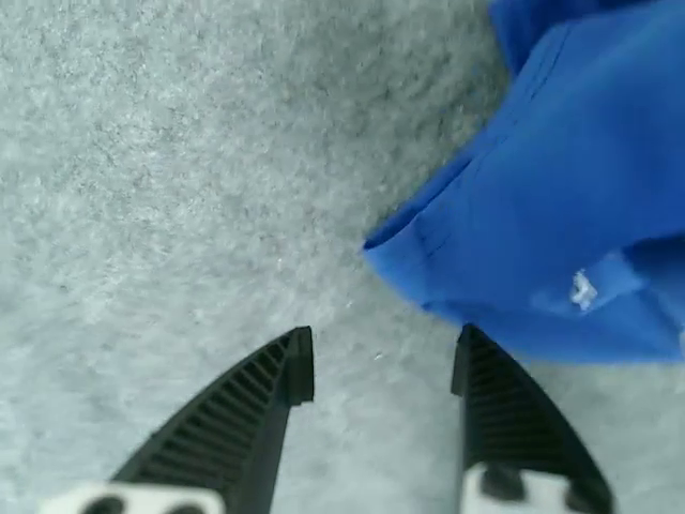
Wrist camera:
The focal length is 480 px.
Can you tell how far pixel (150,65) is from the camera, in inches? 9.5in.
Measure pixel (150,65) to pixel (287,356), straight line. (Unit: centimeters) 18.9cm.
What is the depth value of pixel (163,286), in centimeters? 25.3cm.
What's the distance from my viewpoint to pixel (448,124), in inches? 8.9in.
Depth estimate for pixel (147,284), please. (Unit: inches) 10.0in.
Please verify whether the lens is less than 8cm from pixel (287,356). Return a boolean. False
